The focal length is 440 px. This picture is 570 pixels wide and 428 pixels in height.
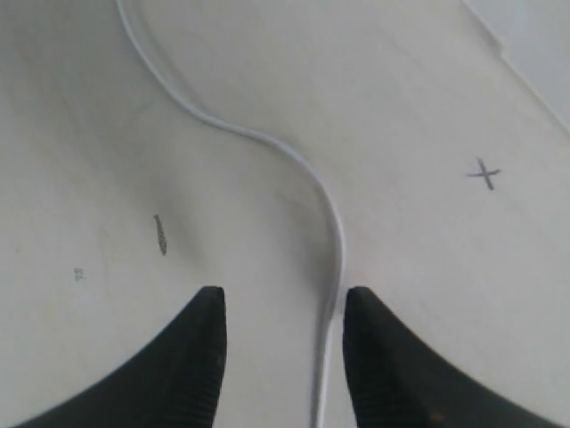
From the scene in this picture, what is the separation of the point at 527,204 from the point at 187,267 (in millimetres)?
108

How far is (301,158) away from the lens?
0.476 ft

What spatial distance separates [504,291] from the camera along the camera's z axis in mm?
129

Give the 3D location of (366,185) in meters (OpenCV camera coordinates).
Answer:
(0.026, -0.004, 0.140)

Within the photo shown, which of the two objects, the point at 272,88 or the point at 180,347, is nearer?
the point at 180,347

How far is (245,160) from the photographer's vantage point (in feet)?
0.49

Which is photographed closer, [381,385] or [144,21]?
[381,385]

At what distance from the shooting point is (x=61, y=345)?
151 mm

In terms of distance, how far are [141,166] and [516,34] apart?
0.13 metres

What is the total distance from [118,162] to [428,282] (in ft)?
0.37

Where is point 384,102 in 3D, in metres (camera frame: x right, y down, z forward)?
(0.033, -0.030, 0.143)

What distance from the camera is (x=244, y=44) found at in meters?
0.15

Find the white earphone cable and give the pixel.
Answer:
(266,142)

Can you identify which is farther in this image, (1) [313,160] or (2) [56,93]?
(2) [56,93]

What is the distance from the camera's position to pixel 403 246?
0.445 feet

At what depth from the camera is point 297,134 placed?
0.15 meters

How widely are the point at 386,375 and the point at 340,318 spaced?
0.05 metres

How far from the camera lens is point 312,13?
151 millimetres
